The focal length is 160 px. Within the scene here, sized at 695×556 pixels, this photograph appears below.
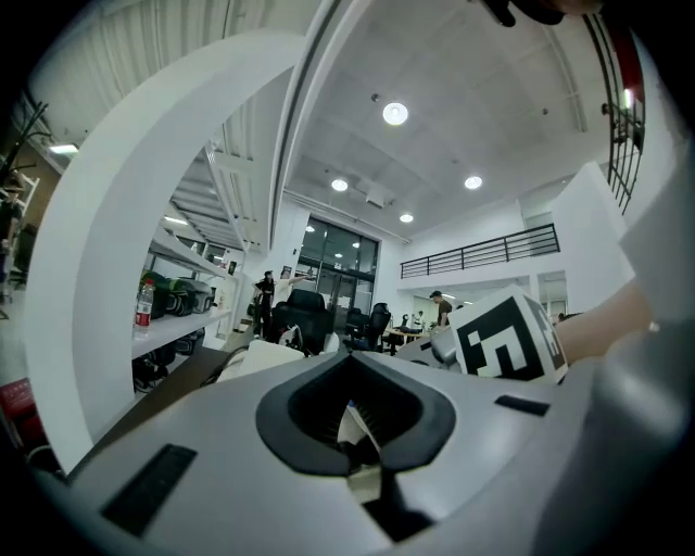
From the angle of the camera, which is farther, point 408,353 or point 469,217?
point 469,217

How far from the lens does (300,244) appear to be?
5830mm

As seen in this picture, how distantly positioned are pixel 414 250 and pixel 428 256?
102.5 cm

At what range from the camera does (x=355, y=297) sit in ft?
22.476

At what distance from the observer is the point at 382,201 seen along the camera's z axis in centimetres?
554.1

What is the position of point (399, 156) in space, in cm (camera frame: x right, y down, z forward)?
(165.9, -375.9, 450.2)

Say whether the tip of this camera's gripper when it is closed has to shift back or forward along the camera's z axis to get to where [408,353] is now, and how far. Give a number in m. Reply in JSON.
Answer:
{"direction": "forward", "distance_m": 0.064}

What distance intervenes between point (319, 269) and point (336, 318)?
2035mm

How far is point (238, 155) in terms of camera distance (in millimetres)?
1596

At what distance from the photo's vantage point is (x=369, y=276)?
7238 mm

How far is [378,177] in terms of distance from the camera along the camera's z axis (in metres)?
5.473

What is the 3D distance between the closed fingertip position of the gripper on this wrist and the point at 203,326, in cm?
142.8

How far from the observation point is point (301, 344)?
122.8 cm

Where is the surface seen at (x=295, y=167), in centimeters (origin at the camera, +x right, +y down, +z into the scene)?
(-193.2, -396.9, 537.9)

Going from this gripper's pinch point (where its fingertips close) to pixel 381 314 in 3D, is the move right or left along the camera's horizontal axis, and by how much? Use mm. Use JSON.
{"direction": "right", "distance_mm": 511}

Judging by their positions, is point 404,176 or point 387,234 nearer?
point 404,176

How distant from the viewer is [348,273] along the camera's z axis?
6825 mm

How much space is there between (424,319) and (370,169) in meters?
6.521

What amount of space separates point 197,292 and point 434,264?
6.969 metres

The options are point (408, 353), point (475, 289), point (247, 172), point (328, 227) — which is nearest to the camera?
point (408, 353)

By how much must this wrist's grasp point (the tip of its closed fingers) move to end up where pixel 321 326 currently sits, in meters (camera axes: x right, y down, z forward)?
(-0.241, 0.431, 1.336)

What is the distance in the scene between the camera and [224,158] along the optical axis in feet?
4.962

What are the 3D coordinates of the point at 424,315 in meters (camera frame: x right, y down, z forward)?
(3.462, 1.906, 6.902)

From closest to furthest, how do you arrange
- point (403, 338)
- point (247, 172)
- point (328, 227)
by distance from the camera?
point (247, 172) < point (403, 338) < point (328, 227)

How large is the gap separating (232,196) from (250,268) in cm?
301.6

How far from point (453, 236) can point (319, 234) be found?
5.370 meters

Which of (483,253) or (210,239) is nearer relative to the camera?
(210,239)
